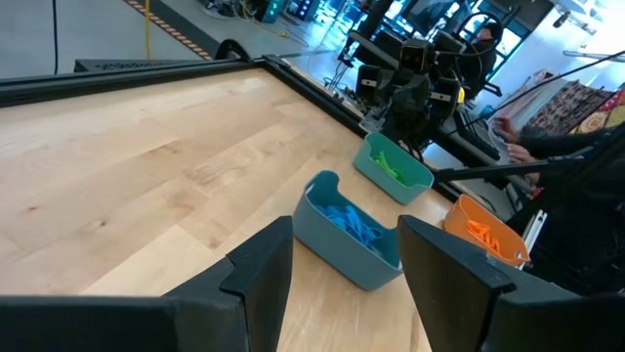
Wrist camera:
The depth of the blue basket at (369, 268) is 35.8 centimetres.
I need to move sideways to line up with the blue basket at (369, 268), and the move is 5.1 centimetres right.
In end-effector coordinates, the vertical delta from the gripper's pointing axis to the blue basket at (369, 268) is 16.2 centimetres down.
